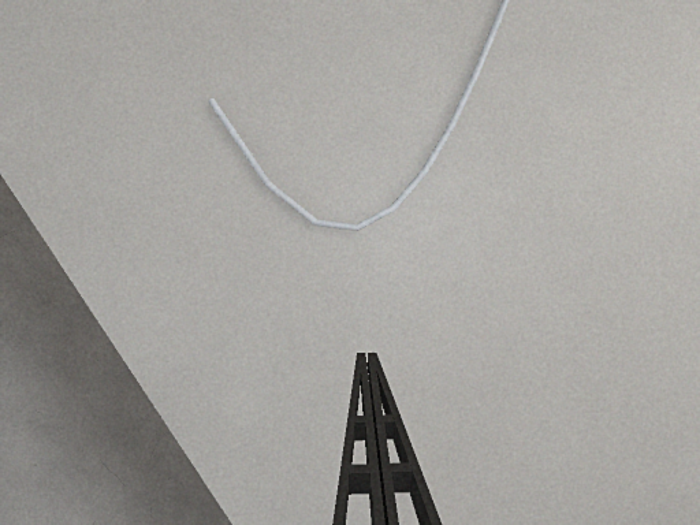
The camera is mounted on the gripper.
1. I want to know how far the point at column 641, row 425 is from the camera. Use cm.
about 20.9 cm
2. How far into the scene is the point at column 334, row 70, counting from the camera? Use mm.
about 210 mm
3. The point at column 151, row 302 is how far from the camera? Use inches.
about 8.7 in
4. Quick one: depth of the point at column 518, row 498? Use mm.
about 214 mm
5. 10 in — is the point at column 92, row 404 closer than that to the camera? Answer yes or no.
no
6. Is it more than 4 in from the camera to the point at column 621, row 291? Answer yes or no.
yes
